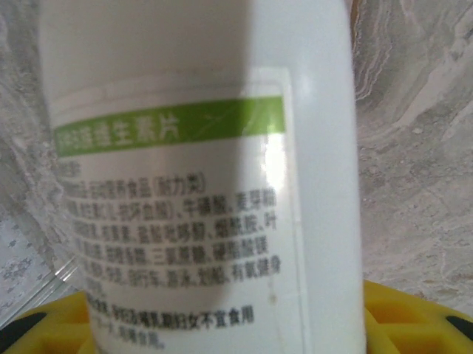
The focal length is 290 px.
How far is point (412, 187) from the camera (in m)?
0.123
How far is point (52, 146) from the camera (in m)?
0.248
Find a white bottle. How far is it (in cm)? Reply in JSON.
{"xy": [217, 246], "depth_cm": 4.3}
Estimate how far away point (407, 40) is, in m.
0.093
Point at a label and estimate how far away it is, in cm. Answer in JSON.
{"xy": [176, 167], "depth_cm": 4.2}
